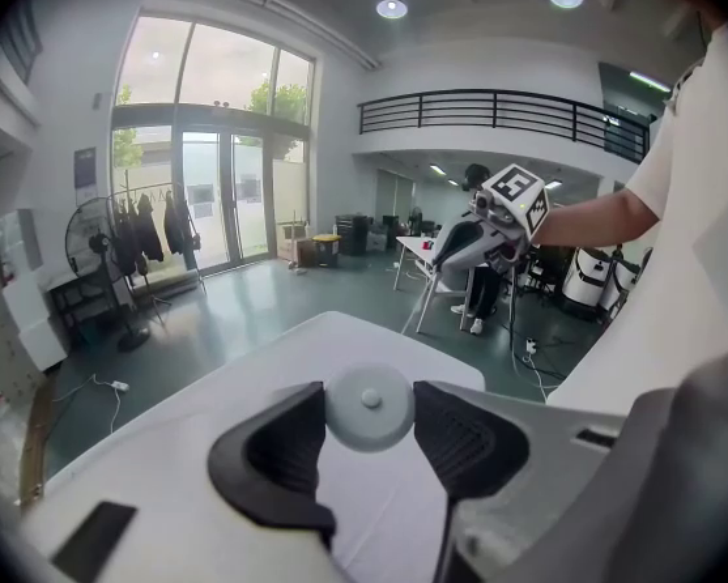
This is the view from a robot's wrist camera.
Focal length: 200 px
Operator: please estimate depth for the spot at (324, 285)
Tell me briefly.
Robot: The camera is 3.02 m from the spot at (324, 285).
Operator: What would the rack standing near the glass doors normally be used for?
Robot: It is normally used for hanging up clothes.
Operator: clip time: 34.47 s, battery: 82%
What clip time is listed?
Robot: The clip time listed is 34.47 s.
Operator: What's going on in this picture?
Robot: A gripper with black fingers holds a round grey object above a white table, while a person's arm with a marker-covered device reaches in from the right of a large room with a balcony and tall windows.
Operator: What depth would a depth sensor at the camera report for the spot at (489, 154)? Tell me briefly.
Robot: 3.08 m or so.
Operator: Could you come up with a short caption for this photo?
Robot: A gripper holds up a round grey object in a bright, high-ceilinged workspace.
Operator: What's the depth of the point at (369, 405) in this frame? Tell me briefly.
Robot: Roughly 0.08 m.
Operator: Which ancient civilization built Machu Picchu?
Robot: Machu Picchu was built by the Inca.
